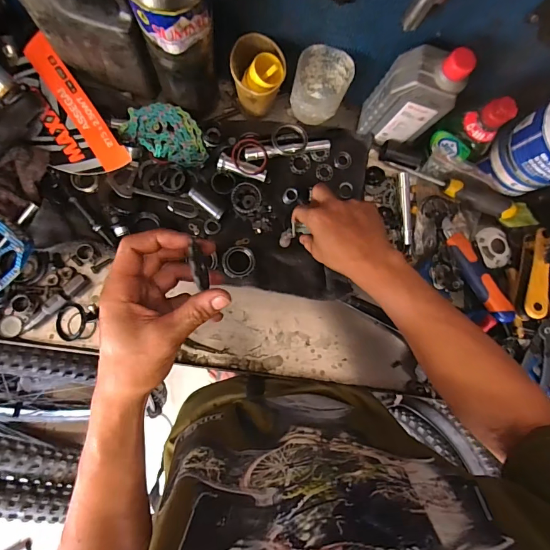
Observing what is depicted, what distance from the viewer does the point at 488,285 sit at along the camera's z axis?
0.528 metres

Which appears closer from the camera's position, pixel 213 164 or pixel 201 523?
pixel 201 523

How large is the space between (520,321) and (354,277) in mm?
283

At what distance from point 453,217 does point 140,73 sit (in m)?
0.478

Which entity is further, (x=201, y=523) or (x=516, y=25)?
(x=516, y=25)

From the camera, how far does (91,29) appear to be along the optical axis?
1.298 feet

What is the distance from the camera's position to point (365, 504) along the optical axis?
0.244 metres

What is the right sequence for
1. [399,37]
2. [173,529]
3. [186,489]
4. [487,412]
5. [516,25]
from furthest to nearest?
[399,37] > [516,25] > [487,412] > [186,489] > [173,529]

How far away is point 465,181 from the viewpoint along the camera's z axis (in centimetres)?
55.3

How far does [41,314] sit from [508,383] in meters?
0.537

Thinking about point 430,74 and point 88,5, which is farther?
point 430,74

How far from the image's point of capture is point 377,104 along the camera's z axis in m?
0.494

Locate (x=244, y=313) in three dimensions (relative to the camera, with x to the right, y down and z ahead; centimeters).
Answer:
(-4.2, 5.3, 51.5)

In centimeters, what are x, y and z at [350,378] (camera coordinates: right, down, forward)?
(10.8, 14.8, 53.2)

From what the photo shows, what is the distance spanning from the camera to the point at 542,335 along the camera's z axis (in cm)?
52.9

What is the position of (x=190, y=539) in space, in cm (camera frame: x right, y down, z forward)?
(-5.6, 17.6, 24.8)

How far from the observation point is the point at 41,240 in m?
0.481

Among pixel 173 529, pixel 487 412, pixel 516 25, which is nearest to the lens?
pixel 173 529

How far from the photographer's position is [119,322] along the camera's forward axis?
283 mm

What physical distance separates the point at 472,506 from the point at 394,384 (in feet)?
1.004

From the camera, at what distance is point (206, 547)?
240 millimetres

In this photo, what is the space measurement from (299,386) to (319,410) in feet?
0.239

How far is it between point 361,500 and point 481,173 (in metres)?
0.474
